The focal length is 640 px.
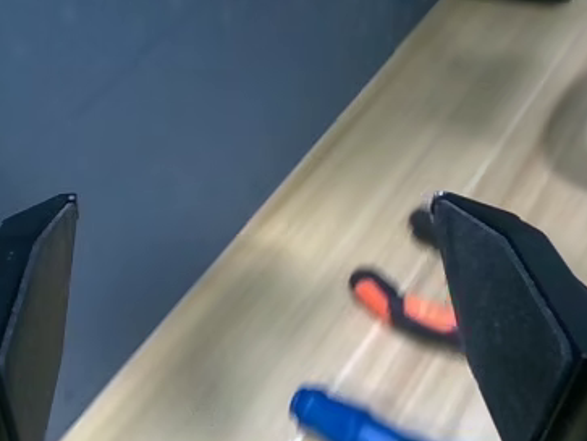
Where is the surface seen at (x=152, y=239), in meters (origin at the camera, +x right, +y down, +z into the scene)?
(-0.071, 0.010, 0.319)

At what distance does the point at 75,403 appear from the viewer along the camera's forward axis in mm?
310

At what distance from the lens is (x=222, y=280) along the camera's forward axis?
0.367 m

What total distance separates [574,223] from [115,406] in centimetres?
25.7

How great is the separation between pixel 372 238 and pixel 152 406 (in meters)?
0.151

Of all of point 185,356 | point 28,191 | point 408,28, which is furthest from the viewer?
point 408,28

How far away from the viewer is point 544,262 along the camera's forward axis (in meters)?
0.101

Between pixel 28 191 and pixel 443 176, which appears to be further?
pixel 443 176

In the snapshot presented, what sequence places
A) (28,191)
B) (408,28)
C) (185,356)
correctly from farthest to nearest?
(408,28) > (185,356) > (28,191)

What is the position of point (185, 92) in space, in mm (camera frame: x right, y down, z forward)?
(-53, -62, 306)

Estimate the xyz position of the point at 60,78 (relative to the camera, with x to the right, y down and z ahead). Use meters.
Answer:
(-0.092, -0.056, 0.244)

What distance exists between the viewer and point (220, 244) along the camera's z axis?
374mm

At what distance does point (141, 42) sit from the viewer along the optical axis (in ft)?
0.896

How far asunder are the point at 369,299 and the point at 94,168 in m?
0.153

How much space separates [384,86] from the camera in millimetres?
465

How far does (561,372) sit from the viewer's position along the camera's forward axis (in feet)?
0.288

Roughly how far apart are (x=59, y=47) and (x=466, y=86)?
295mm

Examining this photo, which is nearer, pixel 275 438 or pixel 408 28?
pixel 275 438

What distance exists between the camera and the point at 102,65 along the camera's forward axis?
259 millimetres

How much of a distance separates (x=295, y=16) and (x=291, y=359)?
191 mm

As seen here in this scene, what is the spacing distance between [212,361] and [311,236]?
9.4 cm

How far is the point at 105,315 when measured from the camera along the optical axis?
309 mm

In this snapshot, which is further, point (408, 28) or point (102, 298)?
point (408, 28)
